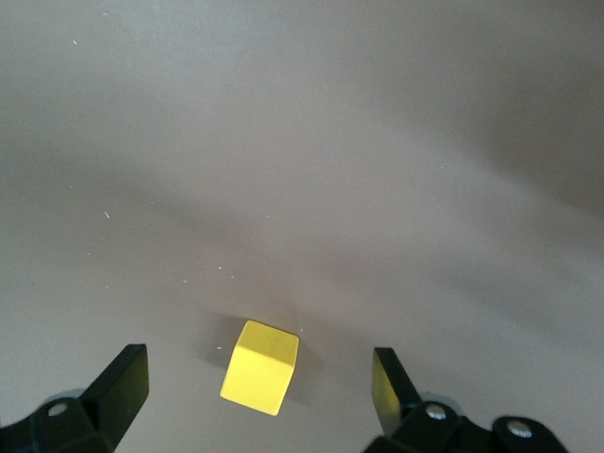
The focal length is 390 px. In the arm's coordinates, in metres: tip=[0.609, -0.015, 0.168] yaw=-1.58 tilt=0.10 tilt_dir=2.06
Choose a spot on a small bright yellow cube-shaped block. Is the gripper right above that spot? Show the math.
Small bright yellow cube-shaped block: at (261, 368)
Spot straight below the gripper: (292, 253)
Error right in the image ~ -0.022 m
Error up in the image ~ -0.080 m
Image right, in the arm's axes = (cos(yaw), sin(yaw)) = (cos(-1.58), sin(-1.58)) = (-0.009, -1.000)
Image up, in the arm's axes = (-sin(yaw), cos(yaw)) = (1.000, -0.009)
Move = error right * image right + error up * image up = -0.022 * (-0.009, -1.000) + (-0.080) * (1.000, -0.009) = (-0.080, 0.023) m
New position = tip + move = (0.609, -0.015) + (-0.080, 0.023) = (0.529, 0.008) m
Length of the move = sqrt((-0.080)**2 + 0.023**2) = 0.083 m
Lined up (within 0.02 m)? 0.083 >= 0.02, so no
